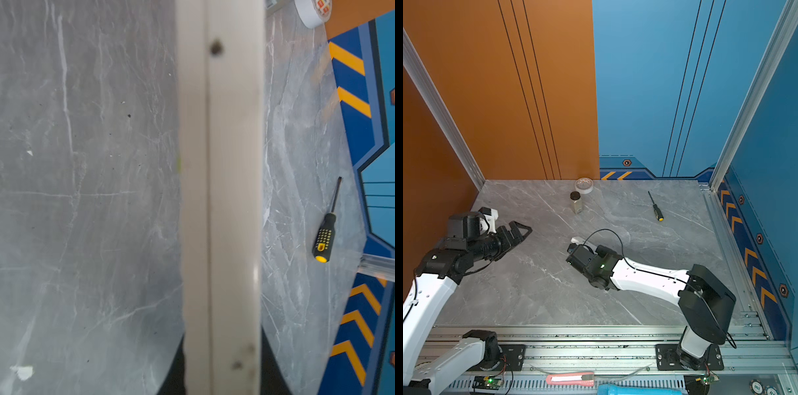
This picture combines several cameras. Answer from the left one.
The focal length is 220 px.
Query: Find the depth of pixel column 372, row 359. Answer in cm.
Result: Approximately 48.2 cm.
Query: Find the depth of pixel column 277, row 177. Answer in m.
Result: Approximately 0.311 m.
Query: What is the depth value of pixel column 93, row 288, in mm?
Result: Approximately 176 mm.
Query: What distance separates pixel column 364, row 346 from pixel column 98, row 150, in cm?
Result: Approximately 69.7 cm.
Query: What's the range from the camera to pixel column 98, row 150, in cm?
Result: Approximately 17.4 cm.
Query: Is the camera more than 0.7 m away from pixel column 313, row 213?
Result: No.
